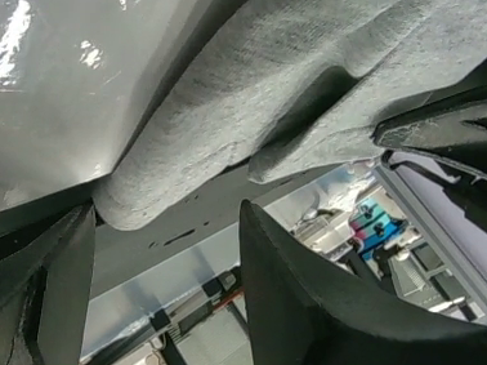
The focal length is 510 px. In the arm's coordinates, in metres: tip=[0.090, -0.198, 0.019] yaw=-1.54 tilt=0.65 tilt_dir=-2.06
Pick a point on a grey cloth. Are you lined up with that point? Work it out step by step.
Grey cloth: pixel (358, 50)
Spot straight below the gripper: (148, 188)
Error right in the image: about 0.064 m
Error up in the image: about 0.029 m
Image right, in the arm's axes = (cos(yaw), sin(yaw)) = (cos(-1.54), sin(-1.54)) = (0.031, -1.000)
Image up, in the arm's axes = (-sin(yaw), cos(yaw)) = (1.000, 0.031)
Move = error right * image right + error up * image up = 0.064 * (0.031, -1.000) + 0.029 * (1.000, 0.031) = (0.031, -0.063) m
Target = tip + move = (0.090, -0.198) + (0.031, -0.063) = (0.121, -0.261) m
Distance to move = sqrt(0.031^2 + (-0.063)^2) = 0.070 m
Lined up (within 0.02 m)? 0.070 >= 0.02, so no
